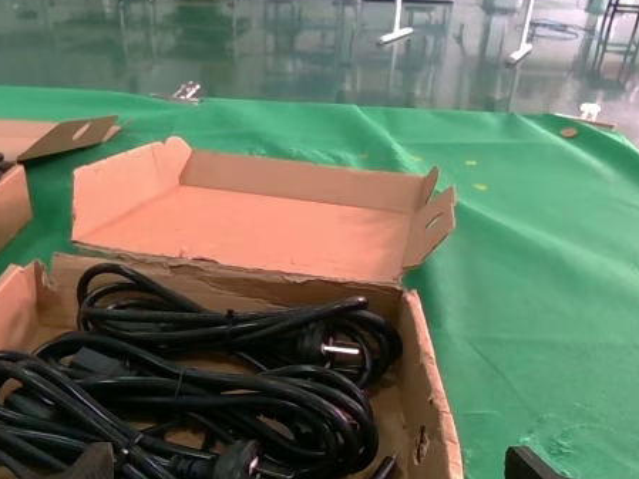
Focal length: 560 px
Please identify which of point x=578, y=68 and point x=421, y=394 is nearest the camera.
Point x=421, y=394
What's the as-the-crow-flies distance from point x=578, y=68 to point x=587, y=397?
331.7cm
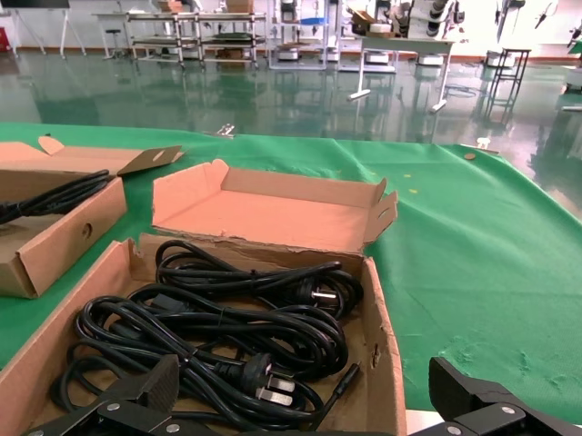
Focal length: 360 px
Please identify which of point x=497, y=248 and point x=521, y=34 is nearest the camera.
Point x=497, y=248
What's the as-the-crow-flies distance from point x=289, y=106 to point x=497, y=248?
306.7cm
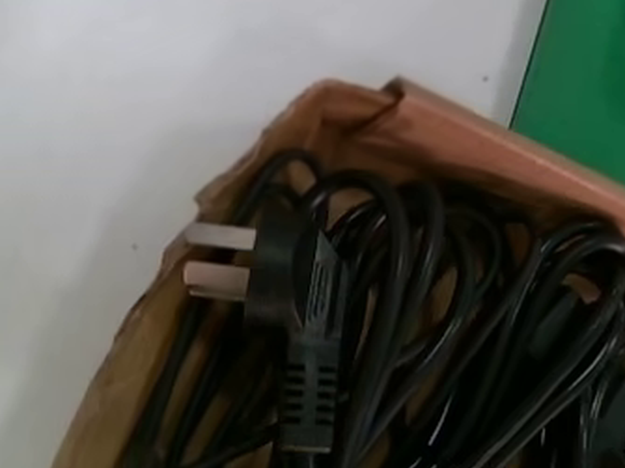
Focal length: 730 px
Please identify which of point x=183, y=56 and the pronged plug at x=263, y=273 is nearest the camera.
The pronged plug at x=263, y=273
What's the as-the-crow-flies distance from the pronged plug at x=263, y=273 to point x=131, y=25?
11.5cm
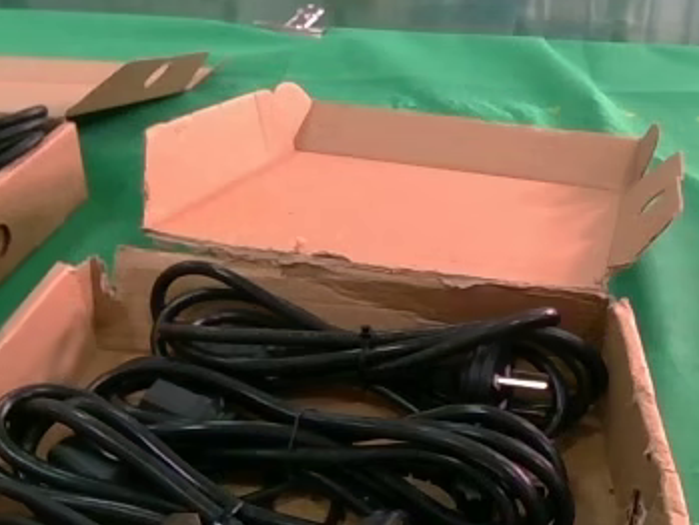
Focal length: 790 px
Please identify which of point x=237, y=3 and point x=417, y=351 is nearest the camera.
Point x=417, y=351
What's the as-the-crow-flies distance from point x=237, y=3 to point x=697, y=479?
289.1cm
